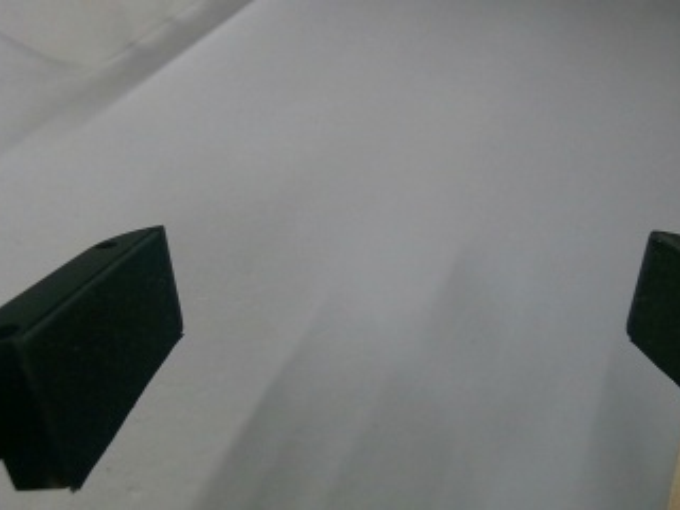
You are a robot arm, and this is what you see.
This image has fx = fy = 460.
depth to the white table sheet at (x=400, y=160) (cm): 18.3
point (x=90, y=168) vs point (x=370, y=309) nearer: point (x=370, y=309)
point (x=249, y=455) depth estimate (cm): 12.8
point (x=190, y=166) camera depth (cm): 18.4
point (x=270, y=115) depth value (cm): 19.8
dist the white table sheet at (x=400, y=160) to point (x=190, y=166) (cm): 8.3
